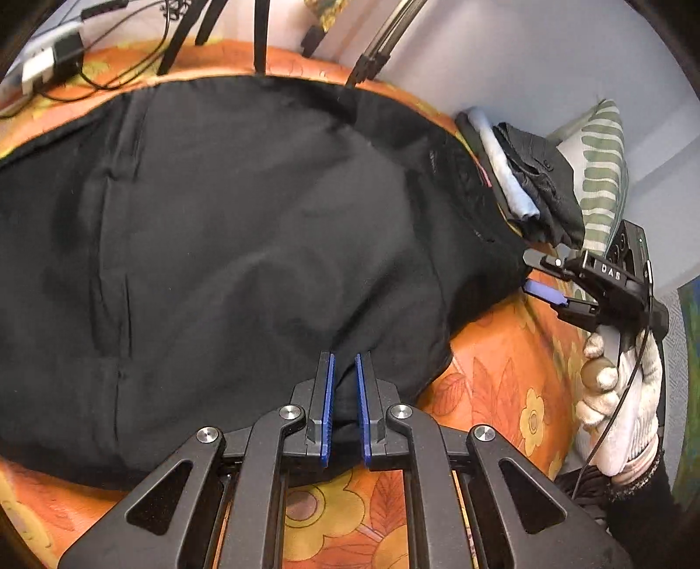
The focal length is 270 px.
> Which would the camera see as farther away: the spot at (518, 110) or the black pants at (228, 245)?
The spot at (518, 110) is the farther one.
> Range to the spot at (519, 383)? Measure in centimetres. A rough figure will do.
The depth is 22 cm.
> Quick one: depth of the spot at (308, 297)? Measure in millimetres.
About 137 mm from the camera.
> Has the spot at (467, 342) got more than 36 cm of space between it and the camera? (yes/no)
No
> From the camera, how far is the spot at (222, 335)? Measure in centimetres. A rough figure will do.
Approximately 11 cm.
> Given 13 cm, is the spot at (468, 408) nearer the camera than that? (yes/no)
No
